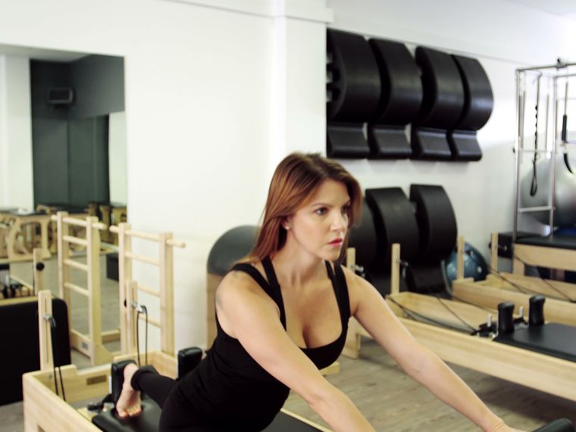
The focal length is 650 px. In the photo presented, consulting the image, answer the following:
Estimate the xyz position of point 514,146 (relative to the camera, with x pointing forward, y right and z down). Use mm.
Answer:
(5125, 1805, -552)

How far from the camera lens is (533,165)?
5314mm

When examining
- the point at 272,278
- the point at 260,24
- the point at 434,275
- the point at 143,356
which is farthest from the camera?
the point at 434,275

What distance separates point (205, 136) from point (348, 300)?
2531 mm

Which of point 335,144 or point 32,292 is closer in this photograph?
point 32,292

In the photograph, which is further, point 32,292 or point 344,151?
point 344,151

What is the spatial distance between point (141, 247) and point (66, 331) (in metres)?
0.62

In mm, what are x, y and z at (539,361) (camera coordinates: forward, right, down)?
(2725, 1064, 618)

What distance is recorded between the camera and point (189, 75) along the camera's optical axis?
3.80 metres

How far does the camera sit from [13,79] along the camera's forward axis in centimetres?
329

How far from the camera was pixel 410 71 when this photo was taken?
474 cm

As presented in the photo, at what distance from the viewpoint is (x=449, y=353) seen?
3.14 m

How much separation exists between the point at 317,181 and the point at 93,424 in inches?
50.3

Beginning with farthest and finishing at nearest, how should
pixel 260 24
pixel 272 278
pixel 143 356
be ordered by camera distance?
pixel 260 24 → pixel 143 356 → pixel 272 278

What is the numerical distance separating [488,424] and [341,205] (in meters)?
0.55

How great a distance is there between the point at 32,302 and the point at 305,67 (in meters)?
2.17

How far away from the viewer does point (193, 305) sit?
3.93 metres

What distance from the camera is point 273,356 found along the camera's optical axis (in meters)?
1.27

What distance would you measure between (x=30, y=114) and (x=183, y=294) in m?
1.30

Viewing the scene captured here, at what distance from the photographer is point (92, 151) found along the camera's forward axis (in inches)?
139

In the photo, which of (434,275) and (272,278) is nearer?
(272,278)

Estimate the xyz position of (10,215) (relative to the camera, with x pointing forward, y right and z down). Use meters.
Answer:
(3.29, -1.37, 0.00)

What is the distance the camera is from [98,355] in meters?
3.54
